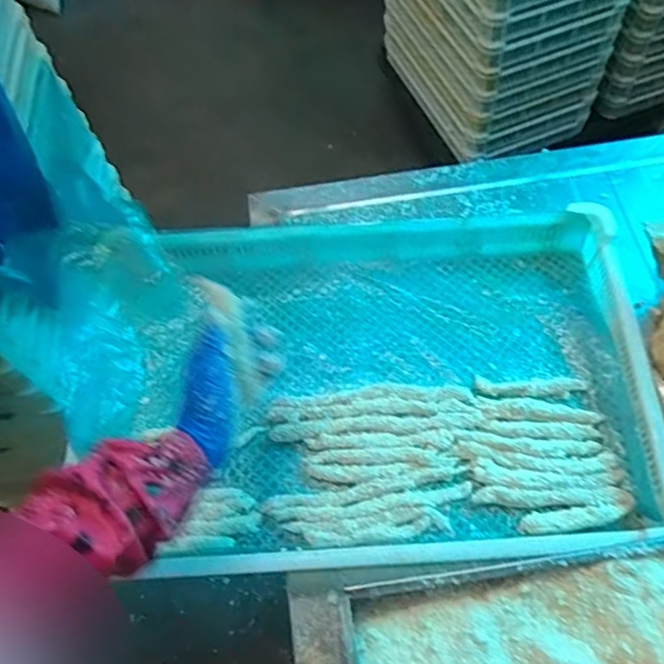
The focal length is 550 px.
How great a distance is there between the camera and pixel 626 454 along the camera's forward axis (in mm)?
536

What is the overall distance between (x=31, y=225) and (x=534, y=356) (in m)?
0.675

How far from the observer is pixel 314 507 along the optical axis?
0.528m

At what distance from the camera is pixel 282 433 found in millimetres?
572

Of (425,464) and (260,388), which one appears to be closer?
(425,464)

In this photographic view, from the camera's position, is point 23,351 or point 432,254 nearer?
point 432,254

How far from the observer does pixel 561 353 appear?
605 millimetres

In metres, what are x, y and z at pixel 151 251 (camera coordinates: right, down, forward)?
(-0.205, -0.084, 0.689)

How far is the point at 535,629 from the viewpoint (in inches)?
16.52

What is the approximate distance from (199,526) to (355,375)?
0.227 m

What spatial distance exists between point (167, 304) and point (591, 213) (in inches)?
19.72

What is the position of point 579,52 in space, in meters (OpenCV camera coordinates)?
(0.643, -0.699, 1.531)

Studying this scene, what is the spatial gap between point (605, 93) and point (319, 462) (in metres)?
1.608

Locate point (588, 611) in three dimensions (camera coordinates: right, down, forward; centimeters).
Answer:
(21.8, 23.6, 41.7)

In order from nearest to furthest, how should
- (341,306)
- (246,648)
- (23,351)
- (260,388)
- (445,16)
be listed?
(260,388), (341,306), (23,351), (246,648), (445,16)

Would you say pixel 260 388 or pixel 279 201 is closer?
pixel 260 388

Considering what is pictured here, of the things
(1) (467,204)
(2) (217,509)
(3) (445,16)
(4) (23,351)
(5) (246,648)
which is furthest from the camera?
(3) (445,16)

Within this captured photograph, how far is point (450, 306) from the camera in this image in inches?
25.77

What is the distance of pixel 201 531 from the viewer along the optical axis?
0.522 m

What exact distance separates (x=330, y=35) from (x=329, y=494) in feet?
6.869

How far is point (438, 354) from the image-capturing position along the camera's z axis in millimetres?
618

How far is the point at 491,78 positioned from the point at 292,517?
4.267 ft

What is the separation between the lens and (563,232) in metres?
0.674
